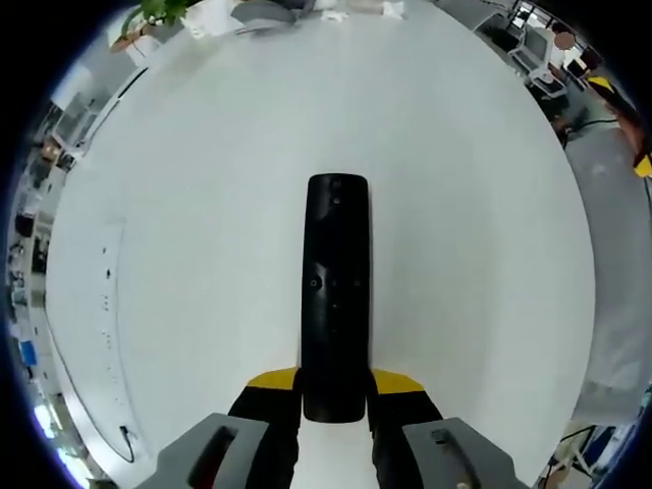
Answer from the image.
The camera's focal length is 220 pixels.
Prompt: how much behind the black remote at (336, 285) is the white table at (204, 204)
Round it. Spell it out.
Response: three centimetres

Prompt: Estimate how far from the lens the spot at (191, 317) is. Round it. Spell it out.
Response: thirteen centimetres

Prompt: Could you estimate how far the spot at (242, 145) is from the camera? Round it. Spell it out.
Response: fourteen centimetres

Prompt: Could you estimate how far the spot at (453, 165) is from the camera? Round it. Spell it out.
Response: fourteen centimetres

Prompt: Find the difference in distance from the camera, the spot at (199, 168) versus the spot at (456, 369). Round it. Spell it out.
Response: two centimetres

Prompt: The spot at (439, 354) is how far from the camera? Round it. Spell it out.
Response: twelve centimetres

Prompt: Need depth of the spot at (428, 327) from the camera. Round it. Spell it out.
Response: twelve centimetres

